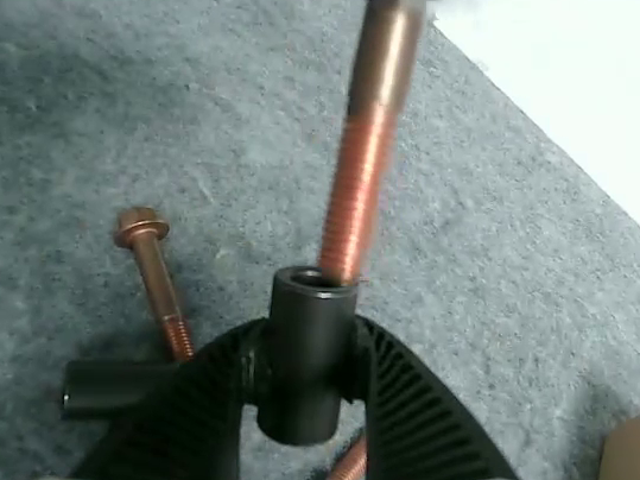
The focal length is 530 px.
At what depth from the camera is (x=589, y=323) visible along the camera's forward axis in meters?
0.315

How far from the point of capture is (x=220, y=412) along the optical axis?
94 millimetres

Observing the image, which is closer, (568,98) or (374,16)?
(374,16)

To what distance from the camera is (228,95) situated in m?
0.285

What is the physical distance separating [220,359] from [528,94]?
40.5cm

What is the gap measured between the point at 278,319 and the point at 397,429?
0.037 m

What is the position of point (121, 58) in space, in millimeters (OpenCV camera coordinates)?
(-97, -89, 265)

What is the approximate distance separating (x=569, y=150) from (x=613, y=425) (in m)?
0.236

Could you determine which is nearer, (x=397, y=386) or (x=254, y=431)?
(x=397, y=386)

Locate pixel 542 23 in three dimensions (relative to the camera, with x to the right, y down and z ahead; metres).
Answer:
(0.172, -0.168, 0.409)

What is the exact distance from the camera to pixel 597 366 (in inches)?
11.62

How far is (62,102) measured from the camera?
0.770ft

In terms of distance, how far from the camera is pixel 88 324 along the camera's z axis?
0.614ft

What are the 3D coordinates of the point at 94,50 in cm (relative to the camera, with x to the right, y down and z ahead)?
(-10.9, -9.1, 26.1)

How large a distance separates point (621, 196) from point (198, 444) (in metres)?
0.426

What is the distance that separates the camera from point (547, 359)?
0.280 meters

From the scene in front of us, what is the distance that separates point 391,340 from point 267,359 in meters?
0.028

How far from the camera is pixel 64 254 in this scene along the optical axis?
19.7 cm

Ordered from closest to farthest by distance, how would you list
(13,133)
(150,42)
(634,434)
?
(13,133) → (634,434) → (150,42)

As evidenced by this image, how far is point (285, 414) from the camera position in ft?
0.390

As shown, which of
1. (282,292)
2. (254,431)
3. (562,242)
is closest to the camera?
(282,292)

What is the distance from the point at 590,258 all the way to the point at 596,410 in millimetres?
118

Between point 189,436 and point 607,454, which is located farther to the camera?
point 607,454
